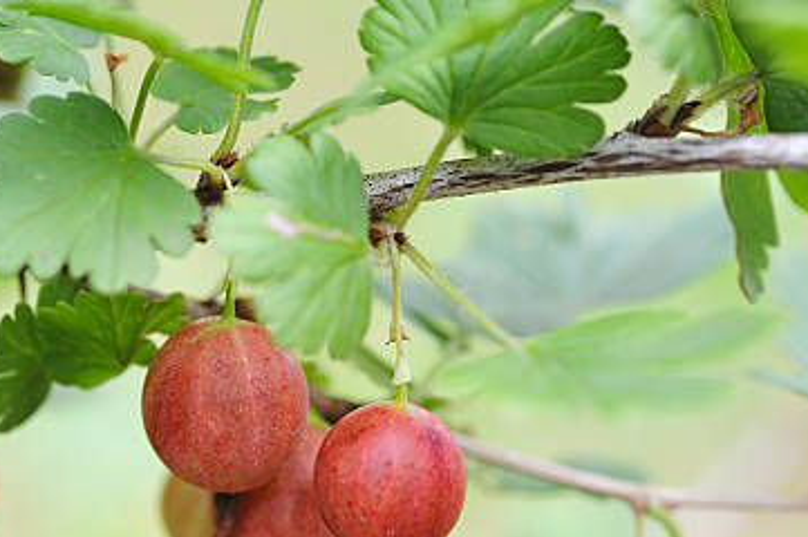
Find the depth of point (166,198). Answer in centimeters. Return JSON.
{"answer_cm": 17.7}

Find the real distance, not the image one, between point (166,198) and the green leaf seen at (616,361). Answer in centimeters. Return JSON.
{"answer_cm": 4.5}

Report the depth value at the ripe gooseberry seen at (390,488). Answer in centimeters. Return JSON.
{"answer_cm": 17.4}

What's the depth to the green leaf seen at (616,361) (centimeters)? Return JSON.
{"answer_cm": 17.4}

Depth reading at point (285,294) (centimeters)? Return JSON.
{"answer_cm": 16.7}

How far is the ripe gooseberry seen at (390,488) from point (124,309) (centimeters)? Return JSON.
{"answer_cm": 3.3}

Tell me the distance from the viewpoint to point (124,309). Answer in centimeters. Return JSON.
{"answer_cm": 18.7}

